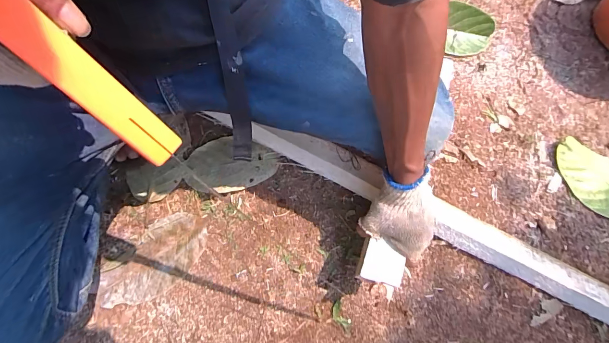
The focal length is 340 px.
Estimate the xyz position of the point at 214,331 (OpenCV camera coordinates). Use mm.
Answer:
(-142, 252, 533)

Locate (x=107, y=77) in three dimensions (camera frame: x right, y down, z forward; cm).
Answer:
(-11.4, -5.5, 19.6)

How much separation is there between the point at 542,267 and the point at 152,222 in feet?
2.06

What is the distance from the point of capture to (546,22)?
685 mm

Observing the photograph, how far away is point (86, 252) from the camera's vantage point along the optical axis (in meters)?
0.33

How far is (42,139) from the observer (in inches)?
11.85

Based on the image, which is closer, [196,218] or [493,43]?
[196,218]

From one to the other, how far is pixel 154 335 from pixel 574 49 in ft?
3.05

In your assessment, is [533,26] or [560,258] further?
[533,26]

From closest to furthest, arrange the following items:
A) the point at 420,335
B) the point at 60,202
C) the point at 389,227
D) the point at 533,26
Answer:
the point at 60,202 < the point at 389,227 < the point at 420,335 < the point at 533,26

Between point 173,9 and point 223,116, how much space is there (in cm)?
11.7

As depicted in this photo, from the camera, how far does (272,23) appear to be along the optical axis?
0.37 meters

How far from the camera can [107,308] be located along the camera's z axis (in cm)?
51.6

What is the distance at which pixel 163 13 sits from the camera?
32.8cm

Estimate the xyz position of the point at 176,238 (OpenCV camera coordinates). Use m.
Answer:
(-0.211, 0.110, 0.558)

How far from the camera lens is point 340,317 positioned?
1.772ft

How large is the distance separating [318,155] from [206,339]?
342 mm

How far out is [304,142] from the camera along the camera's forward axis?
1.856ft

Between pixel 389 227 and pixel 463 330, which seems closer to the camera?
pixel 389 227

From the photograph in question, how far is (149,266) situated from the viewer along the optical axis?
1.795 feet

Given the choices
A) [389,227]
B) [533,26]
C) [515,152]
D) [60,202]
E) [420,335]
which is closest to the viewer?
[60,202]

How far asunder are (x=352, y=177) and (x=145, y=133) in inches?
15.09

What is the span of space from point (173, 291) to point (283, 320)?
18.3 cm
